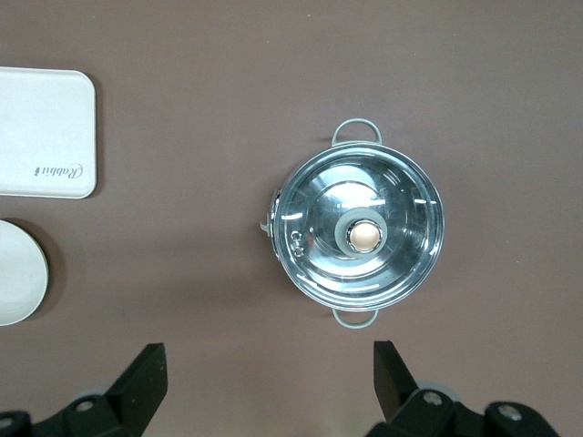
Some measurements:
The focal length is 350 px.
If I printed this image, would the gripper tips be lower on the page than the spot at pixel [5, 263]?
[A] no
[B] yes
[B] yes
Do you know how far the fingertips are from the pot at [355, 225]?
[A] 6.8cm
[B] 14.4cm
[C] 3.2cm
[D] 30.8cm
[D] 30.8cm
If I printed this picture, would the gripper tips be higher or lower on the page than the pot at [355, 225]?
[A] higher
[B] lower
[B] lower
